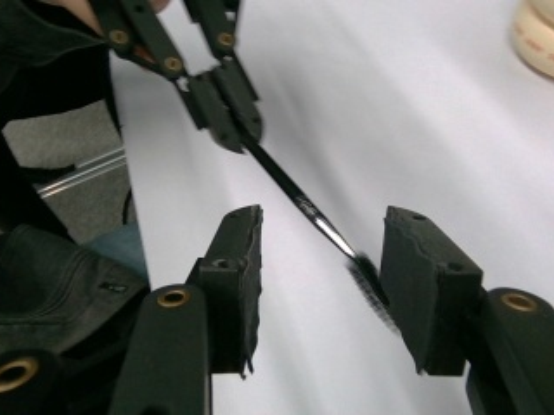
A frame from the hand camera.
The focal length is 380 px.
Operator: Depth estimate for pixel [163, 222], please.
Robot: 25.9 centimetres.
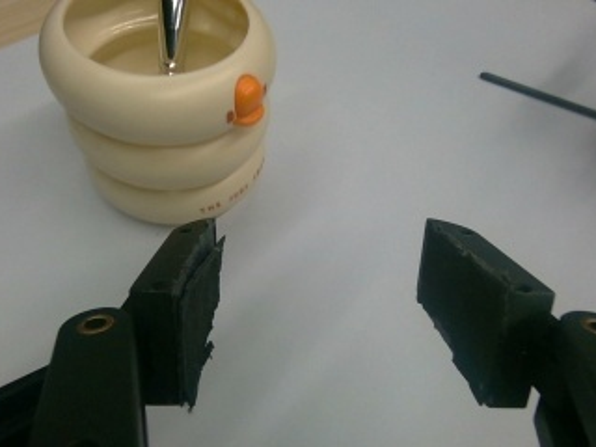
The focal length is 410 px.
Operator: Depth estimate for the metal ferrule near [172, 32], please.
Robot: 19.5 centimetres.
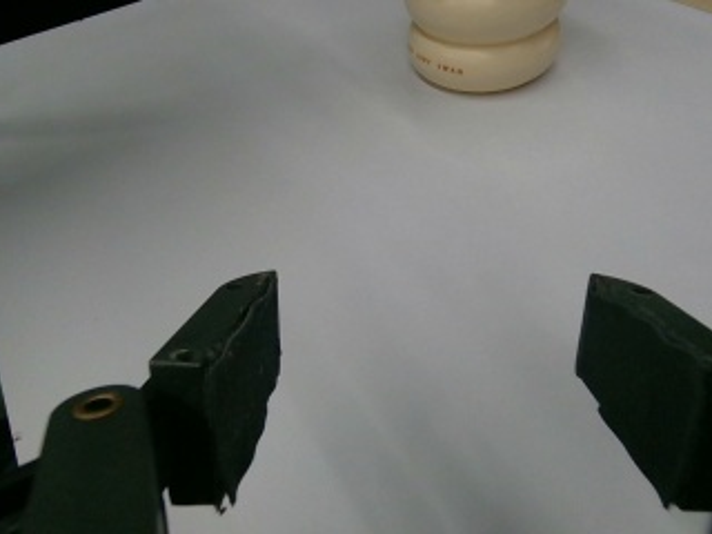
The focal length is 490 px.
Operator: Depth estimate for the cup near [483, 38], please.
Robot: 27.8 centimetres.
